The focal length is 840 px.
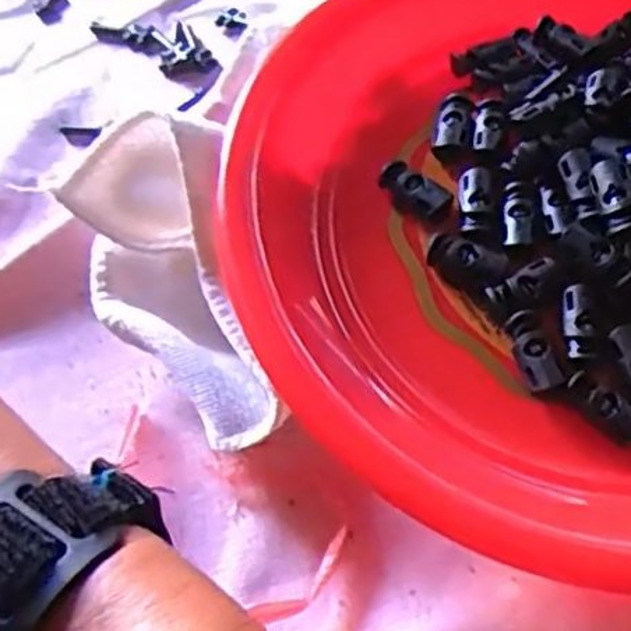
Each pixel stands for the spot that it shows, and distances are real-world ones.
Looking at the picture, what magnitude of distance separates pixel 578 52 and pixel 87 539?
0.24 metres

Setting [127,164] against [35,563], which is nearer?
[35,563]

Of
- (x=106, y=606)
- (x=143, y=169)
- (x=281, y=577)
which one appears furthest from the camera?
(x=143, y=169)

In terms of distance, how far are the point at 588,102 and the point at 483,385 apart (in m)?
0.12

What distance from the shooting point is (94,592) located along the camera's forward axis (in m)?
0.20

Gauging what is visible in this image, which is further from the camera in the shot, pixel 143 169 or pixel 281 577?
pixel 143 169

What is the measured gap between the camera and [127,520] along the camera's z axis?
0.738 ft

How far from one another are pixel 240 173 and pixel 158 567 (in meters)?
0.13

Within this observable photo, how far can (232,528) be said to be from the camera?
0.901 feet

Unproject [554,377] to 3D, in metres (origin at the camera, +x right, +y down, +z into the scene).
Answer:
(0.075, 0.019, 0.257)

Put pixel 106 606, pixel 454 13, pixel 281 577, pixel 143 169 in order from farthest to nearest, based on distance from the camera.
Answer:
1. pixel 454 13
2. pixel 143 169
3. pixel 281 577
4. pixel 106 606

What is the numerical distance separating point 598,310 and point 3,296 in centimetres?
20.8

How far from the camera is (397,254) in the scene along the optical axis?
0.955 feet

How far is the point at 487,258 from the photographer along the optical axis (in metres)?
0.28

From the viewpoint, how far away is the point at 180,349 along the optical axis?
278 mm

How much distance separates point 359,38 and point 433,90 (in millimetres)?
35

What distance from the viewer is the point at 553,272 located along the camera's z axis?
0.27 meters

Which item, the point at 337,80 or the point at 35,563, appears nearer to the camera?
the point at 35,563

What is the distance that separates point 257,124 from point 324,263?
55 millimetres

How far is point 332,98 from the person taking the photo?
0.32m

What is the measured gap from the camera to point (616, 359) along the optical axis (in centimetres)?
25.9

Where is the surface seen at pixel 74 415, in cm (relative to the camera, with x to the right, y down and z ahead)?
(-7.9, 3.3, 30.5)

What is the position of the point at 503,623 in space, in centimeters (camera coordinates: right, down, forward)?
(5.5, 8.9, 24.4)
